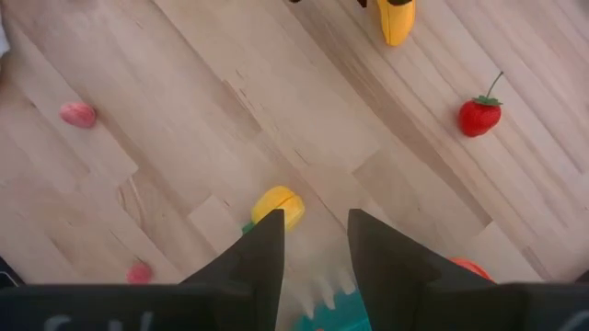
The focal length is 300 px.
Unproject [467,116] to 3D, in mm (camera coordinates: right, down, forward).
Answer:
(193, -56, 324)

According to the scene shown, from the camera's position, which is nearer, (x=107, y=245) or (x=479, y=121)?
(x=479, y=121)

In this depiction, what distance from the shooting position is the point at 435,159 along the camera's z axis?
1.140 feet

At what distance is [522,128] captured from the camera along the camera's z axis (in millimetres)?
346

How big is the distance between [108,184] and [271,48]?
25.0 centimetres

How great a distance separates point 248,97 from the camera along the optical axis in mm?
345

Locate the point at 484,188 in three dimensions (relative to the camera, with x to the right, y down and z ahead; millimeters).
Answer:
(227, 26, 348)

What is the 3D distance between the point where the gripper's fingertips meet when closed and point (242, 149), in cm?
25.1

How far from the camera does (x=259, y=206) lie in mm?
322

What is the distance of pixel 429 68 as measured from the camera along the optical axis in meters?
0.34

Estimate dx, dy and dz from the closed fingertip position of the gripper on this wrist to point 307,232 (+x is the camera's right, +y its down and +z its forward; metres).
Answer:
(0.008, 0.058, 0.241)

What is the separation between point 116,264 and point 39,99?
214 mm

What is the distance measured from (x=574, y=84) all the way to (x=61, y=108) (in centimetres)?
58.8

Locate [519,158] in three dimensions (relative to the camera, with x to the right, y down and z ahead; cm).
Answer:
(26.8, -1.0, 34.7)

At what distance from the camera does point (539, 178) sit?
34.8 cm

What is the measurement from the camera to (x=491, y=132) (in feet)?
1.14

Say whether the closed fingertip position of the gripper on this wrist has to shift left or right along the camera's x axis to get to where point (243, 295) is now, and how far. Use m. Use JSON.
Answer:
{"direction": "left", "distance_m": 0.018}

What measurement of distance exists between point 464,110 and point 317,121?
163 millimetres

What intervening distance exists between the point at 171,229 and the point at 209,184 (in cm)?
7.0

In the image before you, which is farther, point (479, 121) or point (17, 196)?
point (17, 196)

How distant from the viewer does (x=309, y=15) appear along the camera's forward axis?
13.48 inches

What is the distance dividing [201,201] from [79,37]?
0.24 metres

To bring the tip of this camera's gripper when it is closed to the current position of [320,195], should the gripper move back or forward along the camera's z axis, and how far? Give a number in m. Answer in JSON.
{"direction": "forward", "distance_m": 0.240}

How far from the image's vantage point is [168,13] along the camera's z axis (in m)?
0.34
